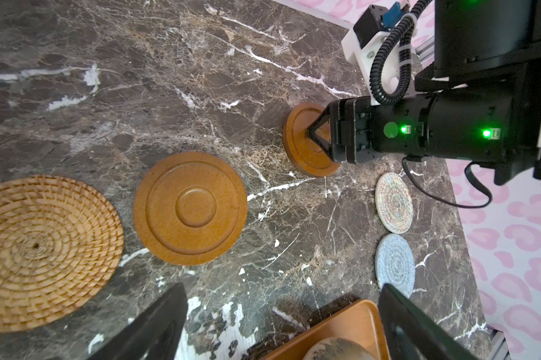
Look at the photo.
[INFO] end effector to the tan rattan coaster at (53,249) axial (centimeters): 6
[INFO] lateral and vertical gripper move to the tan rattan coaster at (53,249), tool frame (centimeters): left: 18, down: 3
